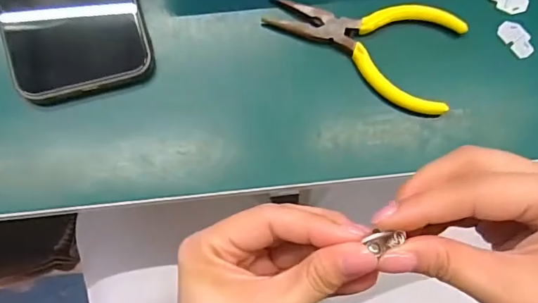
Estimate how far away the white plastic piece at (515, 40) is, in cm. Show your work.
Edges: (502, 22), (531, 55)
Physical size: about 2.8 cm
Size in pixels = sqrt((531 - 502)^2 + (55 - 22)^2) = 44 px
Focal length: about 480 px
Depth = focal length * physical size / size in pixels = 480 * 2.8 / 44 = 30.5 cm
